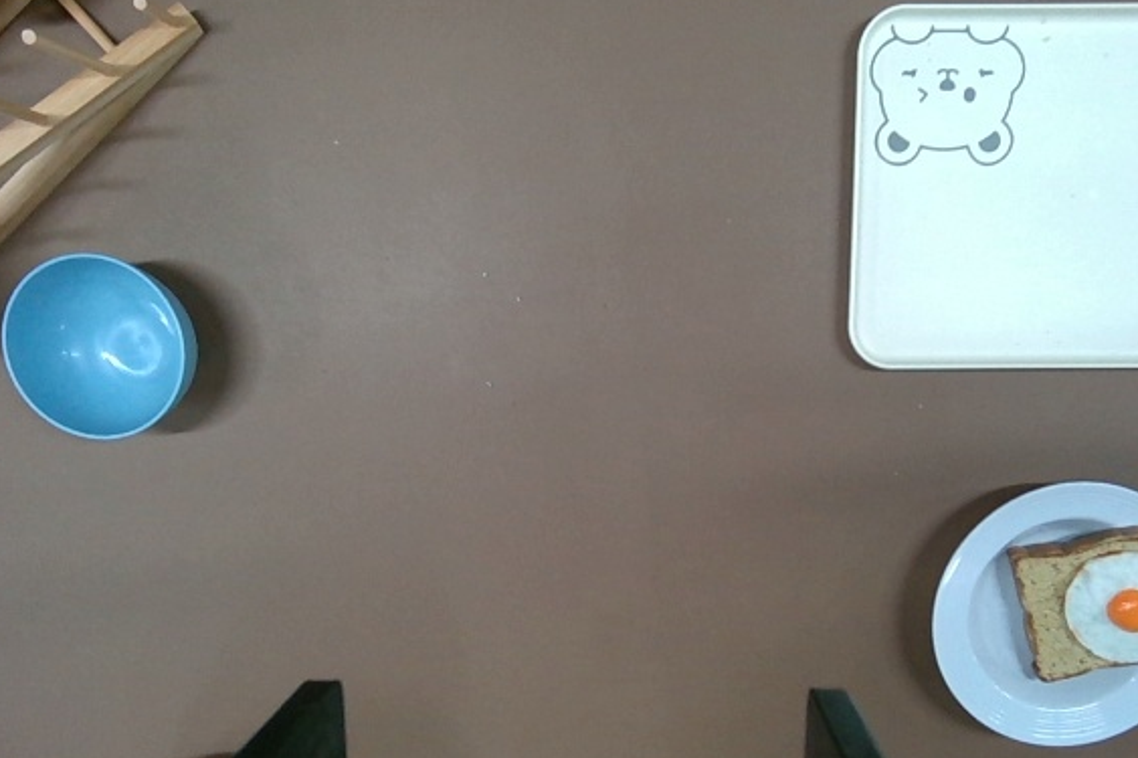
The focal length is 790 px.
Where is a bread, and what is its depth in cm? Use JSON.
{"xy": [1046, 569], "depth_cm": 59.6}
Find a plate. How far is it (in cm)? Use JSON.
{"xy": [981, 647], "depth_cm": 63.3}
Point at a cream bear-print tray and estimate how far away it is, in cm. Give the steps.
Position in the image: (1062, 158)
Opposite edges: (1058, 7), (1058, 364)
Size in the image = 364 - 7 = 357 px
Real size ~ 26.6 cm
Depth = focal length * real size / size in the image = 790 * 26.6 / 357 = 58.9 cm
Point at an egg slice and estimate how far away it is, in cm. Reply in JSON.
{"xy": [1130, 599], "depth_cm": 58.7}
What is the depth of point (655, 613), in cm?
65.1
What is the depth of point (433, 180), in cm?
60.0
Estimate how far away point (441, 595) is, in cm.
65.0
